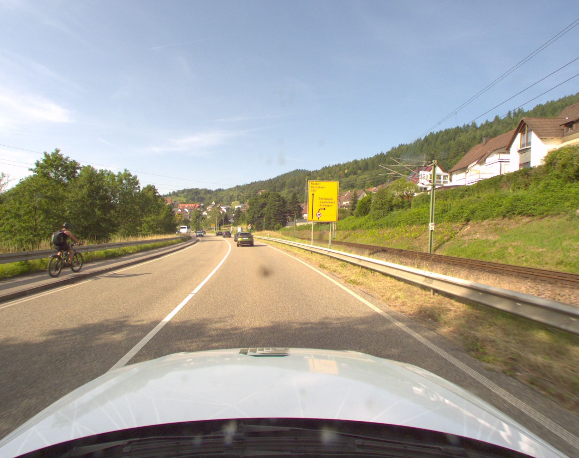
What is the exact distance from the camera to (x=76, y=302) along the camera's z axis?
256 inches

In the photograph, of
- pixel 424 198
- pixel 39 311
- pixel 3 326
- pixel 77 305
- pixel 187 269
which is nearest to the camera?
pixel 3 326

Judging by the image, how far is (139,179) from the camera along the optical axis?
4686cm

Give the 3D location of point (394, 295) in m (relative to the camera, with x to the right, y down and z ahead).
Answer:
(2.21, 1.40, 6.81)

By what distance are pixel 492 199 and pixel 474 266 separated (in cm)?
1962

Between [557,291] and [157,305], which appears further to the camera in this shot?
[557,291]

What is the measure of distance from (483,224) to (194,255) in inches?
913

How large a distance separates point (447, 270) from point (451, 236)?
17639 millimetres

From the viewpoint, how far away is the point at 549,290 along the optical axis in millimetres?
7818

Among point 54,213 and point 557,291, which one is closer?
point 557,291

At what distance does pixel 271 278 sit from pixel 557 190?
22.0 metres

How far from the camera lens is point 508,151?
5237cm

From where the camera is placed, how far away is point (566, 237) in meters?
17.2

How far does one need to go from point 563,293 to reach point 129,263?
1562 cm

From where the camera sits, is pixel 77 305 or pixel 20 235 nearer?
pixel 77 305

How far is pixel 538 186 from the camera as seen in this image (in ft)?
87.5

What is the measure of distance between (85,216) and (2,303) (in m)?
32.9

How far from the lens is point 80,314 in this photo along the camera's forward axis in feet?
17.9

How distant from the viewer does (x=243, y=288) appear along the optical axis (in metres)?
8.33

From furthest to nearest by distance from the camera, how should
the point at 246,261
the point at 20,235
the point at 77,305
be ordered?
the point at 20,235, the point at 246,261, the point at 77,305

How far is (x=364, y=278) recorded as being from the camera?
8954mm

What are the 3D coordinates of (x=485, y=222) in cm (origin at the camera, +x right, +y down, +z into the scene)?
(1591, -47, 2691)

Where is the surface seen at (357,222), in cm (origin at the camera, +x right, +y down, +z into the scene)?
(1377, -129, 6501)
